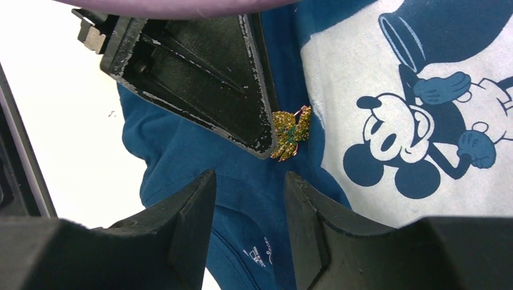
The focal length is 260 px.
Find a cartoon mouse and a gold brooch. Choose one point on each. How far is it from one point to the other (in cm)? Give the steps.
Cartoon mouse: at (460, 118), depth ≈ 16.2 cm
Gold brooch: at (291, 131), depth ≈ 17.8 cm
Offset in the image plane ≈ 10.4 cm
Depth offset = 17.8 - 16.2 = 1.6 cm
Total distance = √(offset in the image plane² + depth offset²) = √(10.4² + 1.6²) = 10.5 cm
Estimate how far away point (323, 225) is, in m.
0.07
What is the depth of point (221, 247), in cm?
20.1
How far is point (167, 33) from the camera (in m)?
0.12
